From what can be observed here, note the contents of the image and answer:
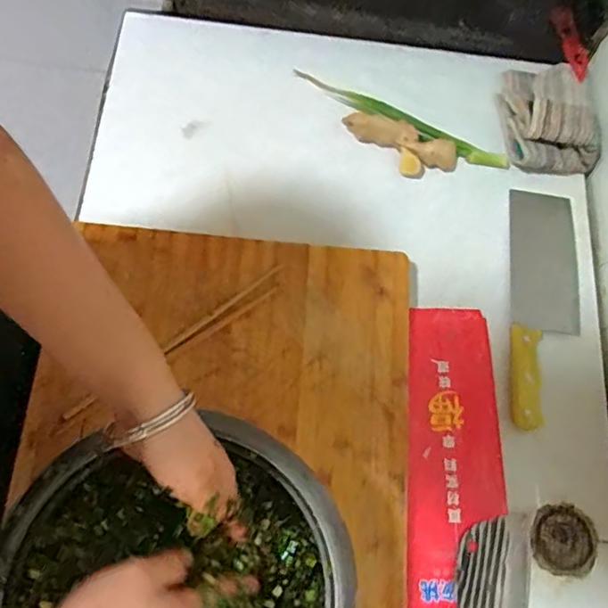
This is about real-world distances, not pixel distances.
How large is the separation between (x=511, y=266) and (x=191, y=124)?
1.402 feet

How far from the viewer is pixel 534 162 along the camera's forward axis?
0.682 metres

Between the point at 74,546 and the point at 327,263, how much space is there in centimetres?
35.7

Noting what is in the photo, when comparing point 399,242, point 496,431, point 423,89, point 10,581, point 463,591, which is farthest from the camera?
point 423,89

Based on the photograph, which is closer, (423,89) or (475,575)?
(475,575)

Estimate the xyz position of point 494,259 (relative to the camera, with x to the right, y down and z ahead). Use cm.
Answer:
(22.5, -5.2, 65.8)

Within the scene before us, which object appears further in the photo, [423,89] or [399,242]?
[423,89]

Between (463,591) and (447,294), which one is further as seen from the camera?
(447,294)

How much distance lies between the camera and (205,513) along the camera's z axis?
1.146 feet

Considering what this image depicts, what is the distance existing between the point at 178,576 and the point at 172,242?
0.351 metres

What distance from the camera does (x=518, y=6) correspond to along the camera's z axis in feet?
2.356

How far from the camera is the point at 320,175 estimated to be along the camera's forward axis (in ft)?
2.222

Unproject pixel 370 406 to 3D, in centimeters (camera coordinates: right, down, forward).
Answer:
(6.8, 10.5, 57.0)

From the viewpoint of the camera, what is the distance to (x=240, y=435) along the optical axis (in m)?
0.432

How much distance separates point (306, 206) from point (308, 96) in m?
0.153

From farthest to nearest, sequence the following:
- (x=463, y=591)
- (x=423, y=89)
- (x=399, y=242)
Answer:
(x=423, y=89)
(x=399, y=242)
(x=463, y=591)

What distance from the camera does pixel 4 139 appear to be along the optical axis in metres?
0.342

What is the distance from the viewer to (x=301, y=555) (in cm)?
44.6

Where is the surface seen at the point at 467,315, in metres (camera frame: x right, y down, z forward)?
(0.184, 0.013, 0.624)

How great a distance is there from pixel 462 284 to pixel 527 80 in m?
0.298

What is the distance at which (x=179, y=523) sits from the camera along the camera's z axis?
1.395ft

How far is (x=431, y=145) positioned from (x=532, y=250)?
174 mm

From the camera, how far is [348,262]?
23.88 inches
